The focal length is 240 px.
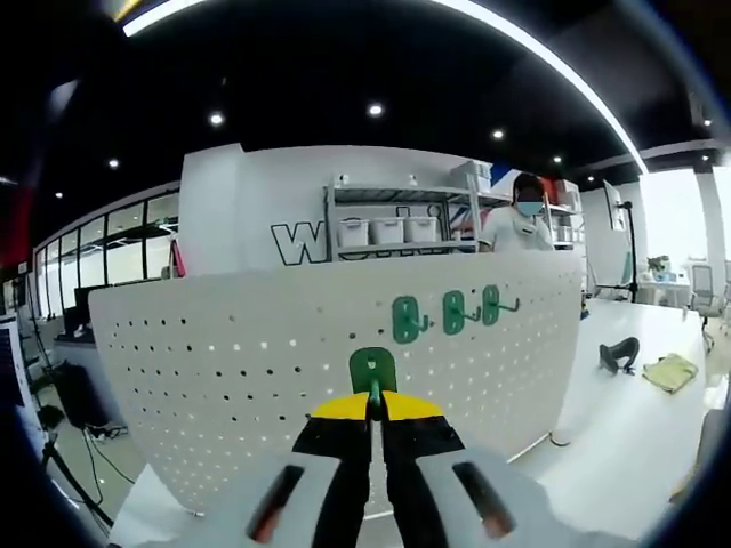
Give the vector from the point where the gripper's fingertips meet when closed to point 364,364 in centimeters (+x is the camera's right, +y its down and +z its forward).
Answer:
(-0.1, -0.3, 0.4)

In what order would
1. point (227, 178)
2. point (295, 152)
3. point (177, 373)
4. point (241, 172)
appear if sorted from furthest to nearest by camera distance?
point (295, 152), point (241, 172), point (227, 178), point (177, 373)

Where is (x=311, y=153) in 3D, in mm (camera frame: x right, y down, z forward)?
(-692, -1460, 2469)

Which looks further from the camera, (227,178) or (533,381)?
(227,178)

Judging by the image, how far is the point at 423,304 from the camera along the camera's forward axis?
0.727 ft

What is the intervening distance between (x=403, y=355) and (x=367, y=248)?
1.967 meters

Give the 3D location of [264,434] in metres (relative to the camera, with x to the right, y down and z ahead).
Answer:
(-0.108, 0.156, 0.190)

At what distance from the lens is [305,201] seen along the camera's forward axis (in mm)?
2480

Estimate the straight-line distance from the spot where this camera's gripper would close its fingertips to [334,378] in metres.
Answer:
0.095

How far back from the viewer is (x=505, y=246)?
140.9 cm

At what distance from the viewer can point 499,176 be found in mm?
3157

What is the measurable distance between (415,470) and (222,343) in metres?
0.193

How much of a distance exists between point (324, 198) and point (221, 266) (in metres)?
1.336

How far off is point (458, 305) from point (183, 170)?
2.995 meters

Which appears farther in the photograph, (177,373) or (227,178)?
(227,178)

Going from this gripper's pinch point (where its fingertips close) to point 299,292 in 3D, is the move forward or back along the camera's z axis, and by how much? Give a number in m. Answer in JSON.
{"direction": "forward", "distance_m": 0.070}

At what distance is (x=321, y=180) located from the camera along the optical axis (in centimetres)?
251.4

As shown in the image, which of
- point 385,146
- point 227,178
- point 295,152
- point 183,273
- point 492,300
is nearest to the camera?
point 492,300

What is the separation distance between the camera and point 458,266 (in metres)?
0.229

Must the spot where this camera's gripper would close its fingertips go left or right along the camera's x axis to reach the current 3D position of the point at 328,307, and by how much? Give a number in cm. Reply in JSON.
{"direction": "left", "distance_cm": 3.3}

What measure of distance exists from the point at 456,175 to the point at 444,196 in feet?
1.437

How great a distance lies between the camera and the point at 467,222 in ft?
9.696

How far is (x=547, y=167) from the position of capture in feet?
10.994

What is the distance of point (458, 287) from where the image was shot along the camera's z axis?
9.08 inches

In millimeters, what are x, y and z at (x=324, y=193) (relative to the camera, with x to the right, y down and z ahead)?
(-511, -956, 2532)

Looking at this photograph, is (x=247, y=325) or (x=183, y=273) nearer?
(x=247, y=325)

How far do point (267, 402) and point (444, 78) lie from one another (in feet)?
9.217
